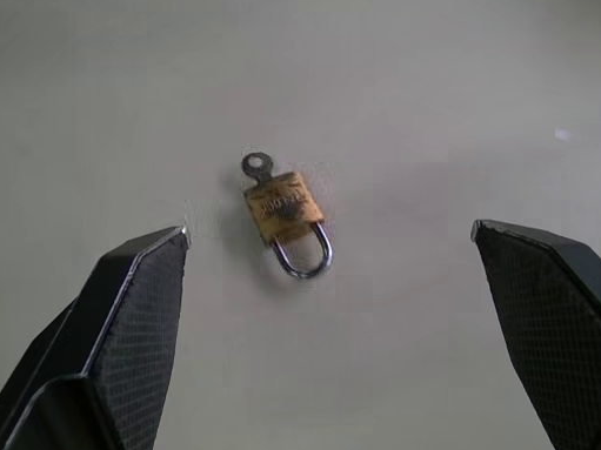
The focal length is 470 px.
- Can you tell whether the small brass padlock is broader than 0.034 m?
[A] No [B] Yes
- A
